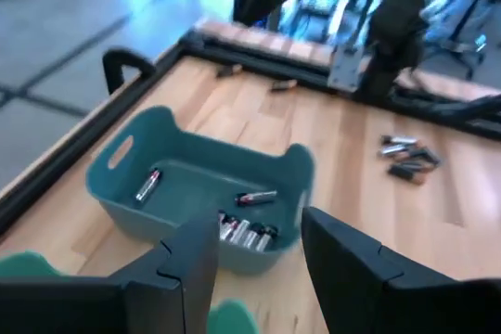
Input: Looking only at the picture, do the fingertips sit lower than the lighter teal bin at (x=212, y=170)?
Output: yes
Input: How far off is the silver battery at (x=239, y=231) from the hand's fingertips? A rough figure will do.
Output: 9in
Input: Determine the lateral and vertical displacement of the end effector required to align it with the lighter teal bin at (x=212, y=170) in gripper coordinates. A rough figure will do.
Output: left by 2in; down by 3in
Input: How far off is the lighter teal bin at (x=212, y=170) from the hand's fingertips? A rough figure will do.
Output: 11in
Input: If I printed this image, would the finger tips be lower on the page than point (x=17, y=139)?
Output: yes
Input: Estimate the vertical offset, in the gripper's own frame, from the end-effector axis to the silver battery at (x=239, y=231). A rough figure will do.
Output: down by 5in
